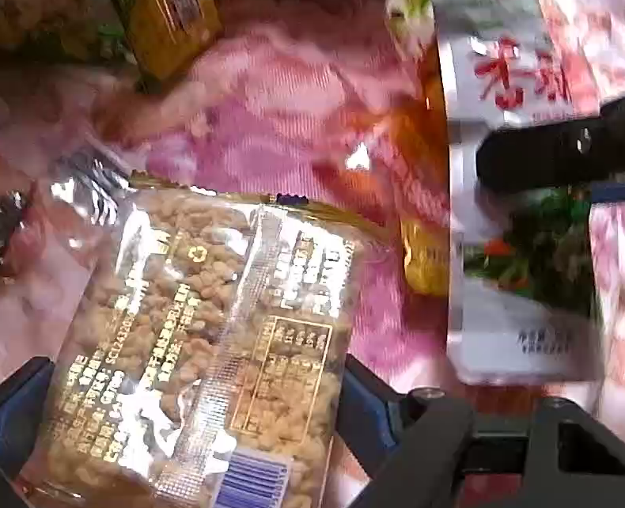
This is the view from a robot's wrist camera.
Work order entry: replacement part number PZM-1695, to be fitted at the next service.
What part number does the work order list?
PZM-1695
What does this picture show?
It shows a black gripper around a clear packet of crumbly food, with other food packets on a pink cloth.
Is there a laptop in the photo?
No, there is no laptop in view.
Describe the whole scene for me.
Several packaged foods lie on a pink patterned cloth. A clear packet of pale, crumbly pieces with a barcode sits between black gripper jaws at the bottom, and a silvery packet with red Chinese characters lies on the right. Other colorful packets are partly visible near the top and middle.
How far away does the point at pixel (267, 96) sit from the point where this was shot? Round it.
From where the picture was taken, the point at pixel (267, 96) is about 25 cm away.
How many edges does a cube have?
A cube has twelve edges.
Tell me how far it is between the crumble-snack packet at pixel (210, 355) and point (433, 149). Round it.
The crumble-snack packet at pixel (210, 355) and point (433, 149) are 14 cm apart.
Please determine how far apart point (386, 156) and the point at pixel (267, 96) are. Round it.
The real-world distance between point (386, 156) and the point at pixel (267, 96) is approximately 6 cm.
